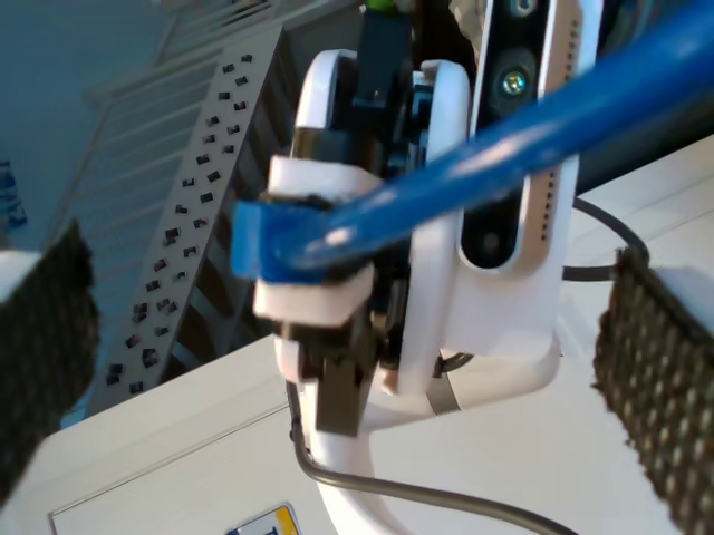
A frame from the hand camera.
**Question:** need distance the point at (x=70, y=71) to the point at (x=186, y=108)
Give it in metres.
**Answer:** about 0.57 metres

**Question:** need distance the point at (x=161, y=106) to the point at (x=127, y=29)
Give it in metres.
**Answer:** about 0.39 metres

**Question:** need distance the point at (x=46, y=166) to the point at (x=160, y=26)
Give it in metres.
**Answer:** about 0.84 metres

